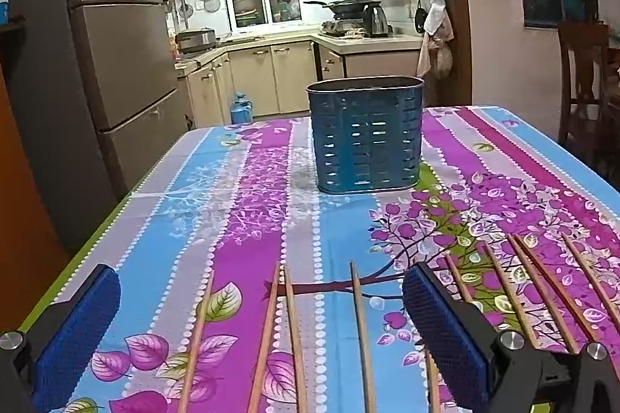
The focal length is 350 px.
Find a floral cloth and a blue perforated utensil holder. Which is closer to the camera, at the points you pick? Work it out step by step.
Floral cloth: at (233, 203), depth ≈ 50.2 cm
Blue perforated utensil holder: at (367, 123), depth ≈ 43.3 cm
Depths: 43.3 < 50.2
Answer: blue perforated utensil holder
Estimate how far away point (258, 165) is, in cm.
61.0
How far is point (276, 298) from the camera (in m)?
0.320
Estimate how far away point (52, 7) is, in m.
0.777
